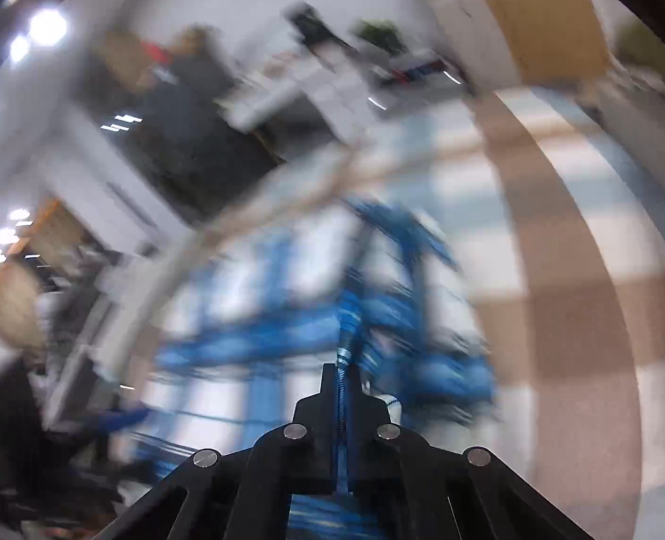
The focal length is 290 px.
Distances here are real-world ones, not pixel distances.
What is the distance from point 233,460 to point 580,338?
0.169 meters

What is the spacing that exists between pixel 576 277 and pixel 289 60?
185.5 cm

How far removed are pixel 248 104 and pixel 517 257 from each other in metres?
1.866

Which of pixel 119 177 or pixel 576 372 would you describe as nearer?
pixel 576 372

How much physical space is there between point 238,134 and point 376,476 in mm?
2092

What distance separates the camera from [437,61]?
96.9 centimetres

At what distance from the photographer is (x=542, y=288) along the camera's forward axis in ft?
0.472

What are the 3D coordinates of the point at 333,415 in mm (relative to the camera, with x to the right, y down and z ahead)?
(0, 48, 86)

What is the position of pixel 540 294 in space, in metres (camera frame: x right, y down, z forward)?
(0.126, 0.012, 0.142)

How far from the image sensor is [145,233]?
2.537 metres

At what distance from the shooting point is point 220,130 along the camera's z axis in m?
1.725

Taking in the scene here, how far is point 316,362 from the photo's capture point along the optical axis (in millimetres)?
192

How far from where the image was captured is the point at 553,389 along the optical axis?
103mm

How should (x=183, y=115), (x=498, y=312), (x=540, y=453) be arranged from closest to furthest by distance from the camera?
(x=540, y=453) → (x=498, y=312) → (x=183, y=115)

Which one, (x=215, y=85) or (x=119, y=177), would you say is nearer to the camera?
(x=215, y=85)

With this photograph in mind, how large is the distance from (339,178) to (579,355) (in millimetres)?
403

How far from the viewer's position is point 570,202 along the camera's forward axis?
16.9cm

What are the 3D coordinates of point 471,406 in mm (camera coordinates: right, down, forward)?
(71, 68, 123)

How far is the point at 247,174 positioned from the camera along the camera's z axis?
1962 mm

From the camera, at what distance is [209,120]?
1.674m

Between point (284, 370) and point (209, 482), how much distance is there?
152 mm

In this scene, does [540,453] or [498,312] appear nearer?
[540,453]

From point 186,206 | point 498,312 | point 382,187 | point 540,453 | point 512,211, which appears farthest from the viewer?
point 186,206
